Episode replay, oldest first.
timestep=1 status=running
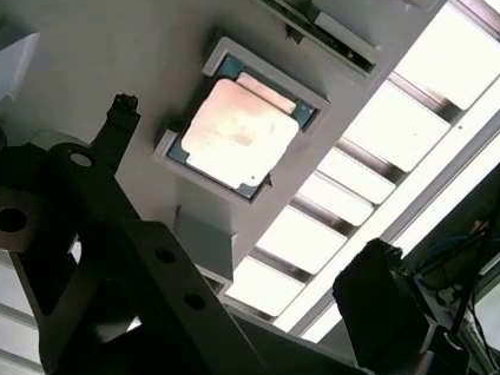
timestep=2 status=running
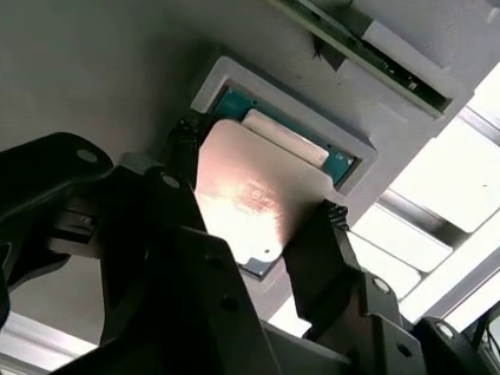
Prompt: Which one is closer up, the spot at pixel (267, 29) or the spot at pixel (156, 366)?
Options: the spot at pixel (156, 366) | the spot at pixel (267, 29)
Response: the spot at pixel (156, 366)

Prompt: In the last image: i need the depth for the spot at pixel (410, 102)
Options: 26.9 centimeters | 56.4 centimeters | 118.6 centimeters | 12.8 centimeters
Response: 12.8 centimeters

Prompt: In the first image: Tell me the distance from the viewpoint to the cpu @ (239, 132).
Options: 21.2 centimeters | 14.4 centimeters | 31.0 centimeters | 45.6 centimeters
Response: 21.2 centimeters

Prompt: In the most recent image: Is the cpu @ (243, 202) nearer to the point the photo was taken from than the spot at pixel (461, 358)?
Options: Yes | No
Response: No

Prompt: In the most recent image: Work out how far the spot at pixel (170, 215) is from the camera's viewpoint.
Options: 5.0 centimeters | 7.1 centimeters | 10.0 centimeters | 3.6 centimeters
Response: 10.0 centimeters

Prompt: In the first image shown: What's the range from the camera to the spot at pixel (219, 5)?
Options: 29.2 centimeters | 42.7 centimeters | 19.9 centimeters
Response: 19.9 centimeters

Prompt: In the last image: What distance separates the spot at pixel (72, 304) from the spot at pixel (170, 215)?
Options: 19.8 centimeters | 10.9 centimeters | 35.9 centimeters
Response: 10.9 centimeters

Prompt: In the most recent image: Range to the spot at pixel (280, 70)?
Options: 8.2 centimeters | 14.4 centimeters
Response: 14.4 centimeters

